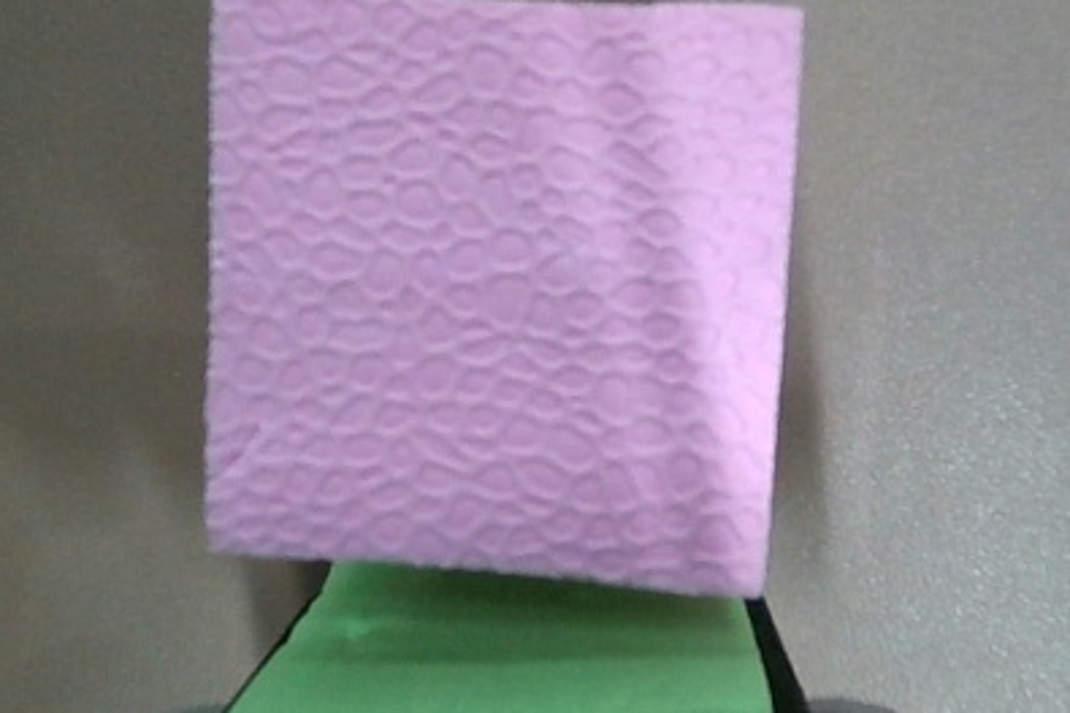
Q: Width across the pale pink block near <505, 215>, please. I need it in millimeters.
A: 59 millimeters
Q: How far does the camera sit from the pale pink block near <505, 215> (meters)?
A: 0.105 meters
